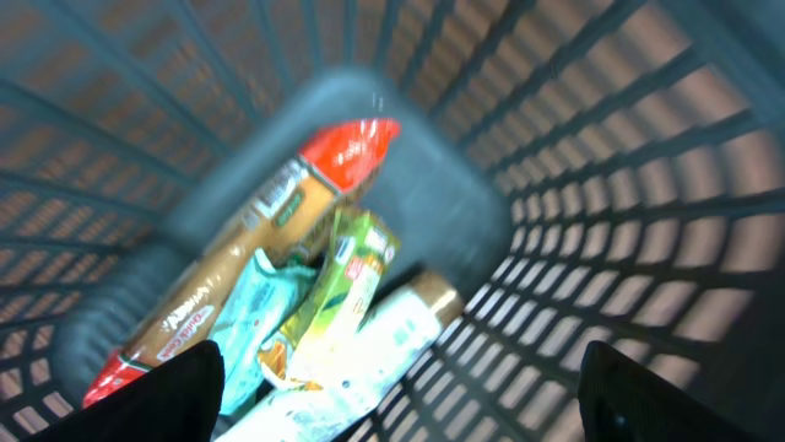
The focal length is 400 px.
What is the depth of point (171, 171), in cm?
25.9
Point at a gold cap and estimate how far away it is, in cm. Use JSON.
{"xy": [432, 287], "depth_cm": 32.3}
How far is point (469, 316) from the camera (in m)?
0.327
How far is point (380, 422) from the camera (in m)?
0.298
